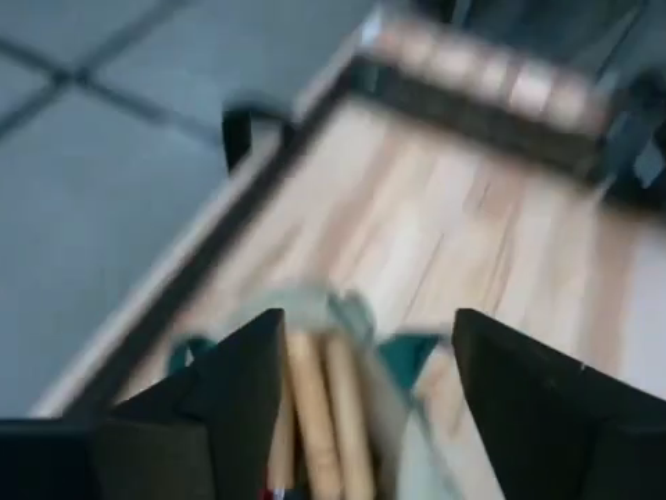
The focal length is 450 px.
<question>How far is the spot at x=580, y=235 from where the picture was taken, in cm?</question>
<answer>45.1</answer>
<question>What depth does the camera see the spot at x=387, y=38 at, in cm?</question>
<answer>56.9</answer>
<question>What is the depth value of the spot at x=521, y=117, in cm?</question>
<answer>50.8</answer>
